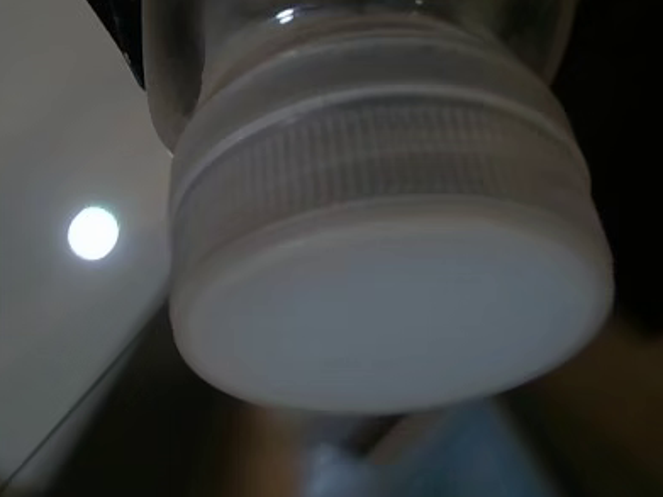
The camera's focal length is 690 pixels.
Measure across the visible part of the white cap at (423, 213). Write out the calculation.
Actual size: about 4.0 cm
Endpoints: (173, 266), (586, 180)
Size in the image = sqrt((586 - 173)^2 + (266 - 180)^2) = 422 px
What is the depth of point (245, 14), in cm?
6.8
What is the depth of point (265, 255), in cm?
5.8
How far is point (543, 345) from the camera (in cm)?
7.0
